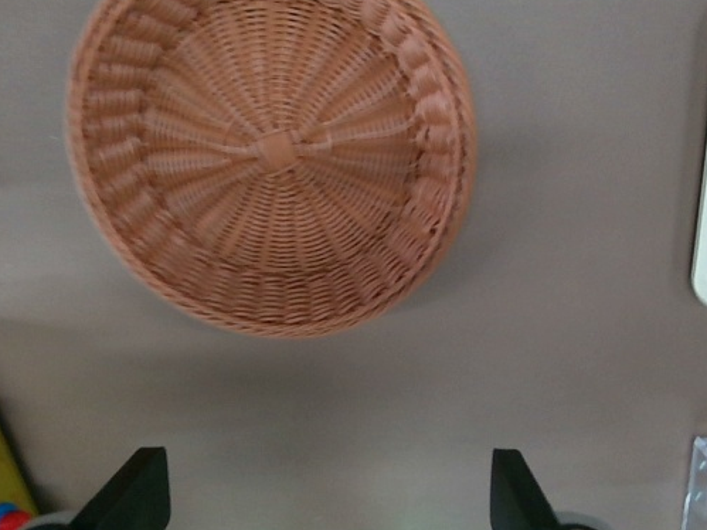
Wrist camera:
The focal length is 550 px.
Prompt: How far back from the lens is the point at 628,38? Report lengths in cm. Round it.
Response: around 41cm

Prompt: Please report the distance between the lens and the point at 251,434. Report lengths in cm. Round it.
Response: around 56cm

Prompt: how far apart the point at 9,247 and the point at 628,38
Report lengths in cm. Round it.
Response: around 54cm

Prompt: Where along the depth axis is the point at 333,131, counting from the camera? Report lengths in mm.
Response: around 433mm

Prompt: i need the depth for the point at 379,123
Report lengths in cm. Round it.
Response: around 43cm

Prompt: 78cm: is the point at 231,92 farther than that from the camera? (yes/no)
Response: no

